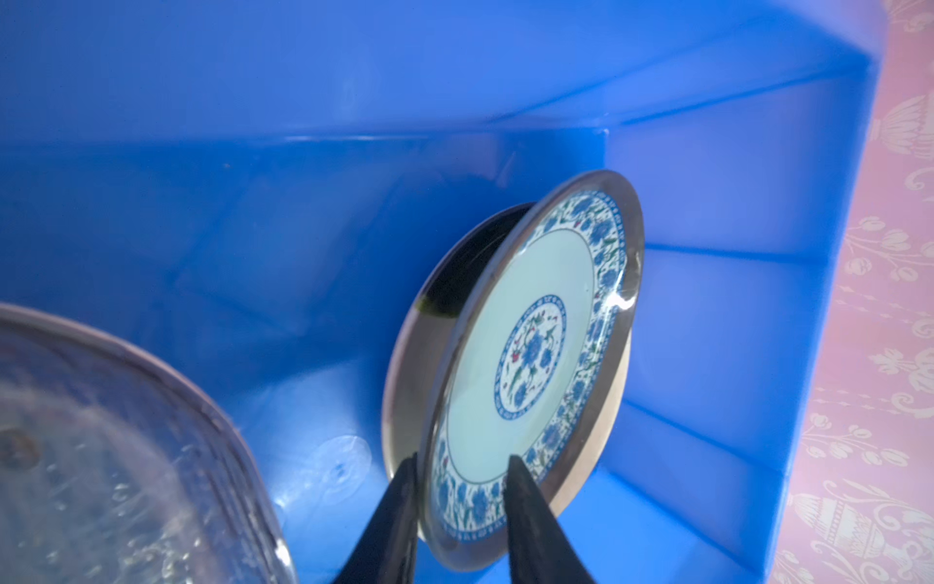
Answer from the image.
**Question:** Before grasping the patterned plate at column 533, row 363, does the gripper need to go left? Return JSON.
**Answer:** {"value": false}

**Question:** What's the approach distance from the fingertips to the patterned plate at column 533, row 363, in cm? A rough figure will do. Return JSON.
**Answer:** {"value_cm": 6}

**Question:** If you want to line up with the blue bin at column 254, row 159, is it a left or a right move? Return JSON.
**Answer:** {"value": "left"}

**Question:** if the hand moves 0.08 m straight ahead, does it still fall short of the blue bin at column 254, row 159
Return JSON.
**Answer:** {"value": false}

